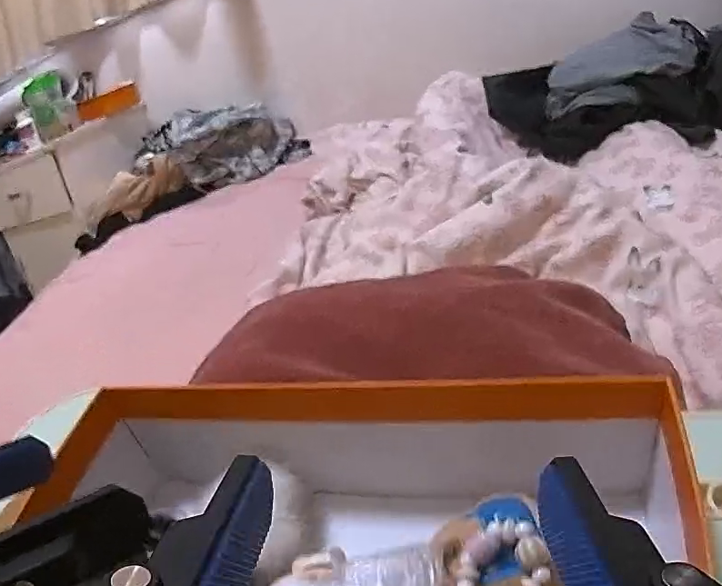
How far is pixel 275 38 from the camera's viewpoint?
1359mm

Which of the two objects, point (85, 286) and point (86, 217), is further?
point (86, 217)

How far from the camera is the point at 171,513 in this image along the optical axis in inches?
9.69

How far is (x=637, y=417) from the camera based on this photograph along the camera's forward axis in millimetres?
176

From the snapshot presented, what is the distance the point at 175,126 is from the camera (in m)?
1.417

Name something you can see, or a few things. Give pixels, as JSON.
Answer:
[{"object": "bead bracelet", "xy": [486, 580]}]

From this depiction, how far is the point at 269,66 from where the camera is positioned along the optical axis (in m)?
1.401

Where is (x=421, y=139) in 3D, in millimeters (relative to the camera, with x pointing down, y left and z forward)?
(-266, -101, 938)

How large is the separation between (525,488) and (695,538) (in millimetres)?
94

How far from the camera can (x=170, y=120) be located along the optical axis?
1447mm

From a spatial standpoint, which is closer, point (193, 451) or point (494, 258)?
point (193, 451)

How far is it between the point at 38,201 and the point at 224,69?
0.619m

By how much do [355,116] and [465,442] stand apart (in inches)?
51.69

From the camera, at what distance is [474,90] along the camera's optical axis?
97.7cm

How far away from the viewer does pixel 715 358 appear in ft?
1.349

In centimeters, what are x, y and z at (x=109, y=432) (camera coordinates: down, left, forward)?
(6.3, 11.8, 23.6)

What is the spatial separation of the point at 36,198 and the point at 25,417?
32.86 inches

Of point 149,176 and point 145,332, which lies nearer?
point 145,332
